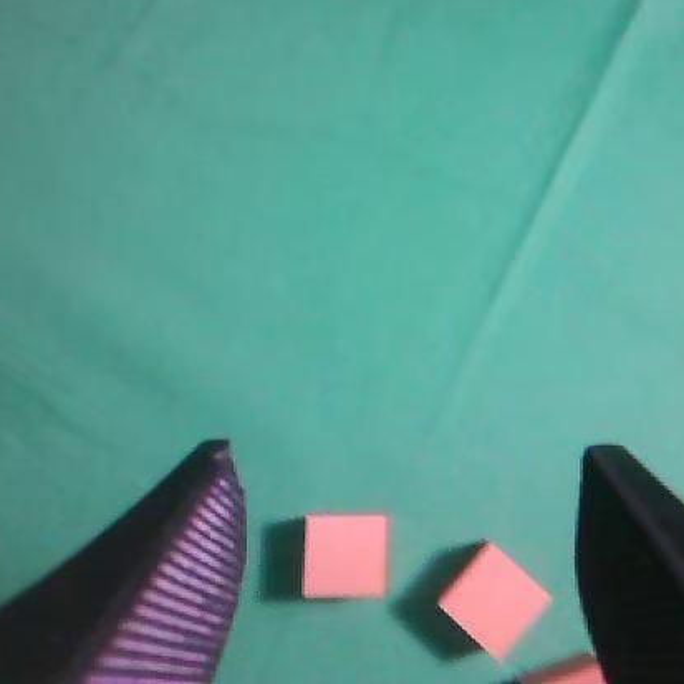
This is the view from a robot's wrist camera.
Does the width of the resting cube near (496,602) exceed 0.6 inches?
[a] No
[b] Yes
b
